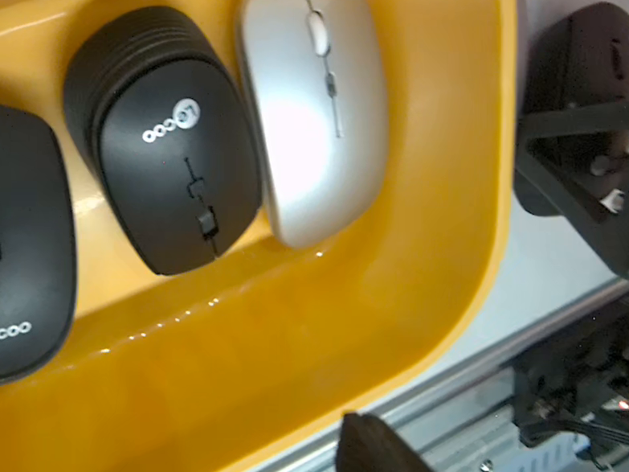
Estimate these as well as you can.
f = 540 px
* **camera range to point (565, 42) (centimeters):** 29
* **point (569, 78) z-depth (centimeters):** 29
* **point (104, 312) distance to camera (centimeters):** 21
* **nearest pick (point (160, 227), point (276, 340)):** point (160, 227)
